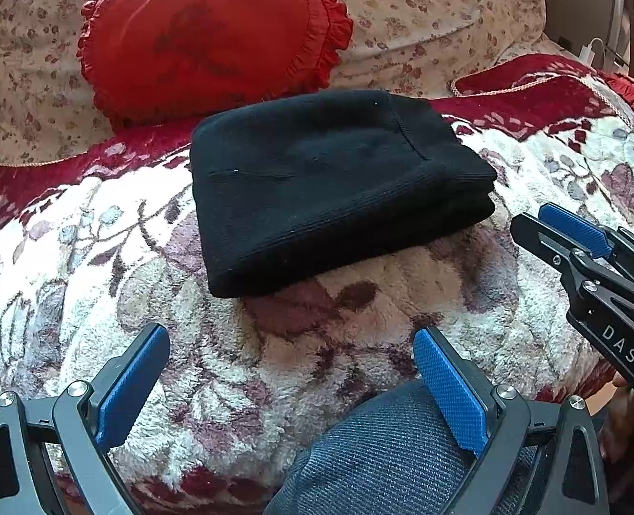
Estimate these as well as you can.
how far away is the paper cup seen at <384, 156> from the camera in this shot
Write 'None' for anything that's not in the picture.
None
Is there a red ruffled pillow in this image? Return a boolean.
True
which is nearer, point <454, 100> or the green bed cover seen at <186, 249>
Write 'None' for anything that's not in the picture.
None
